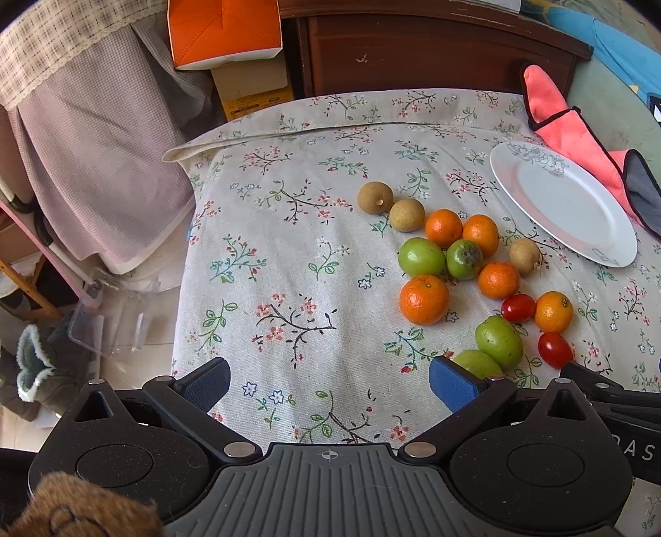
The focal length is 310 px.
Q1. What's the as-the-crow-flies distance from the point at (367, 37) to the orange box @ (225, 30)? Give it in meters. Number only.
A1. 0.21

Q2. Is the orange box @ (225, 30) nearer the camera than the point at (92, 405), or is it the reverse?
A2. point at (92, 405)

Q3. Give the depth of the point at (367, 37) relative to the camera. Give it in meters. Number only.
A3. 0.29

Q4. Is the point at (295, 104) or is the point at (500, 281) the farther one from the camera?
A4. point at (295, 104)

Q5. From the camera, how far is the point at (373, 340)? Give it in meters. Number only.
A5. 0.20

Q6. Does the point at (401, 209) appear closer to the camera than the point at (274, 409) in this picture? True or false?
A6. False.

